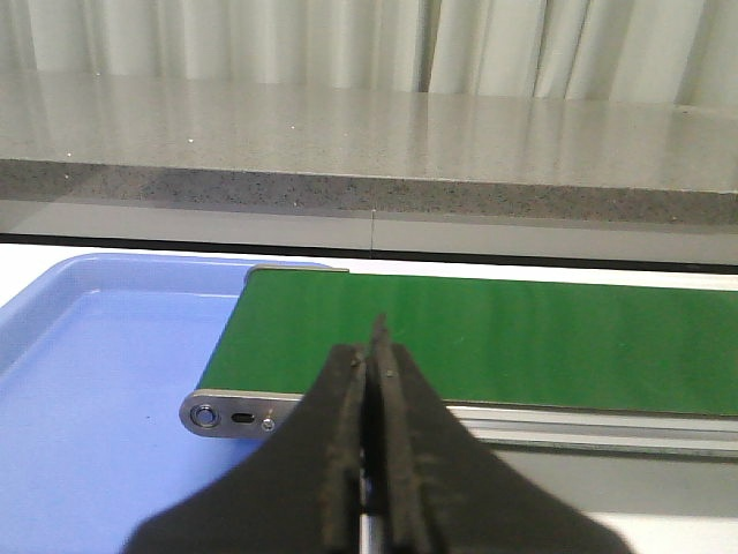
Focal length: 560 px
Question: Depth check: is the spot at pixel (677, 191) in front of the spot at pixel (450, 391) from the camera's point of view? Yes or no?
Answer: no

Question: How far is it from the spot at pixel (450, 391) over to the spot at pixel (411, 533)? Use a full sentence.
Answer: The distance of the spot at pixel (450, 391) from the spot at pixel (411, 533) is about 249 millimeters.

Question: Let me know whether the spot at pixel (89, 432) is farther from the camera than 580 millimeters. Yes or no?
Answer: no

Question: Depth-wise, which is further back, the spot at pixel (411, 533) or the spot at pixel (690, 392)? Use a full sentence.
Answer: Of the two, the spot at pixel (411, 533) and the spot at pixel (690, 392), the farther is the spot at pixel (690, 392).

